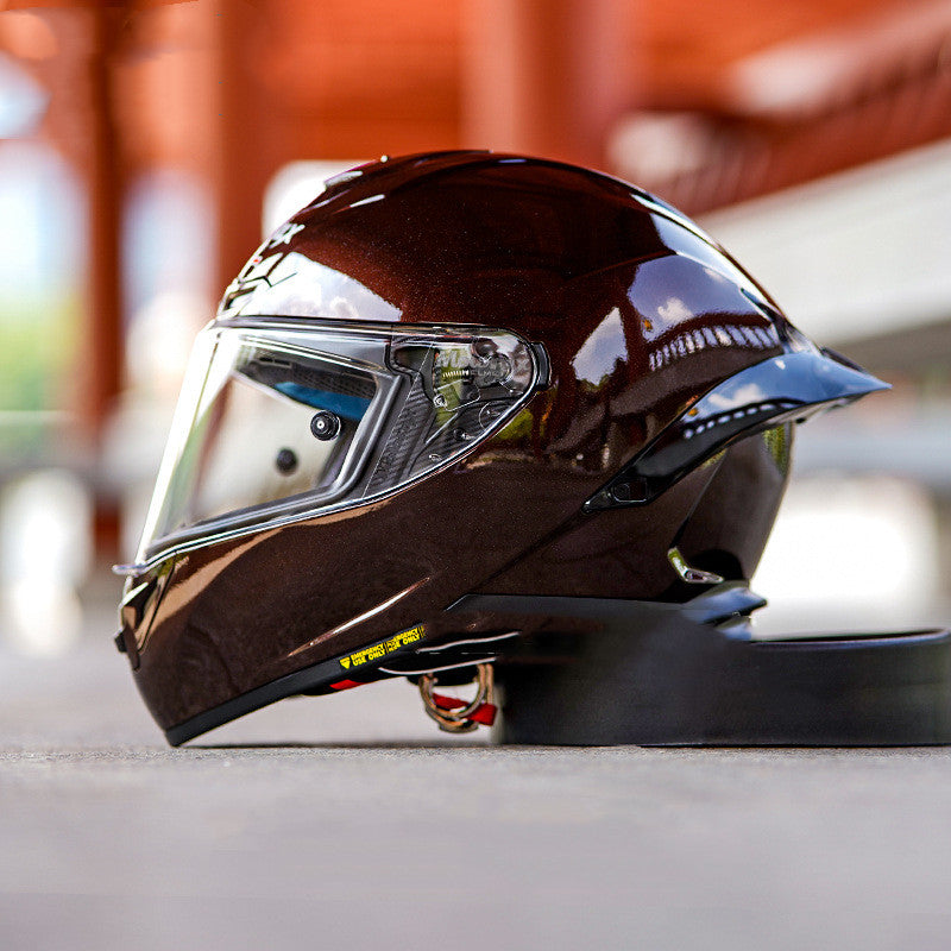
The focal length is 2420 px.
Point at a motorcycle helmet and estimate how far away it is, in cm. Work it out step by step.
Position in the image: (461, 442)
Edges: (123, 597), (770, 300)
Span in the image = √((770 - 123)² + (597 - 300)²) = 712 px
Actual span ≈ 31.3 cm
Depth = focal length × actual span / span in the image = 2420 × 31.3 / 712 = 106.4 cm
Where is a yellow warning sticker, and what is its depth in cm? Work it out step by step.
Position in the image: (383, 648)
Edges: (341, 666), (424, 629)
Span in the image = √((424 - 341)² + (666 - 629)²) = 91 px
Actual span ≈ 4.0 cm
Depth = focal length × actual span / span in the image = 2420 × 4.0 / 91 = 106.4 cm
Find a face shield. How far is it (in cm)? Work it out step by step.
Position in the image: (322, 417)
Edges: (158, 474), (540, 346)
Span in the image = √((540 - 158)² + (474 - 346)²) = 403 px
Actual span ≈ 17.7 cm
Depth = focal length × actual span / span in the image = 2420 × 17.7 / 403 = 106.3 cm
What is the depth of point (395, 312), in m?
1.054
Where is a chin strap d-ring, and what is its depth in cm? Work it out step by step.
Position in the image: (458, 707)
Edges: (423, 707), (492, 699)
Span in the image = √((492 - 423)² + (707 - 699)²) = 69 px
Actual span ≈ 3.1 cm
Depth = focal length × actual span / span in the image = 2420 × 3.1 / 69 = 108.7 cm
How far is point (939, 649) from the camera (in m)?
1.072
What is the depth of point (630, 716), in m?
1.063
